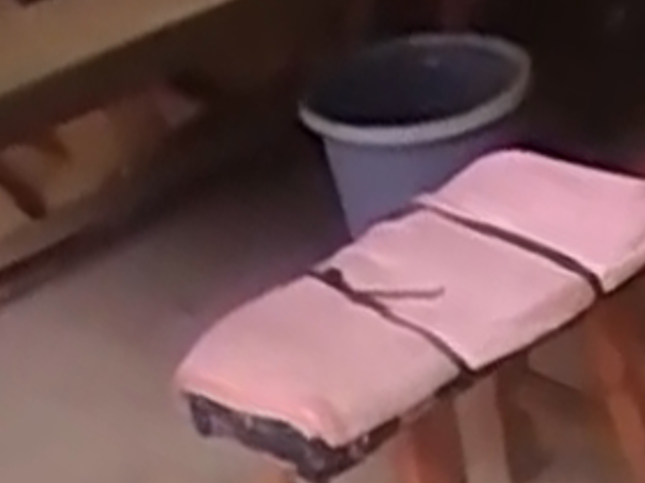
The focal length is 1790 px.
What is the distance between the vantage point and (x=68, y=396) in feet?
7.013

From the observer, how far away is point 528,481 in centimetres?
173.1

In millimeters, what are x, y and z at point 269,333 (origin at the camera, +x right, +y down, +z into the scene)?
(-40, 70, 1365)

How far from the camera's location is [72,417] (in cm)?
211.9

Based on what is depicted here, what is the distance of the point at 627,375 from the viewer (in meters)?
1.520

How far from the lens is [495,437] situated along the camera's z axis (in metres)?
1.722

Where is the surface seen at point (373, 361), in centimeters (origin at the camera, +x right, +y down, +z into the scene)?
(3.8, 9.0, 134.0)

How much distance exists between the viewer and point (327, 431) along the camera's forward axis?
1.263m

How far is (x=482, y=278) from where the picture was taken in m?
1.387

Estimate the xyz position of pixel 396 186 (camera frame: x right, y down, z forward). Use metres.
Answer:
(0.077, -0.058, 1.864)

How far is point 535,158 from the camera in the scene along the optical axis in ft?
4.856

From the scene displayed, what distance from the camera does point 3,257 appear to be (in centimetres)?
232.0
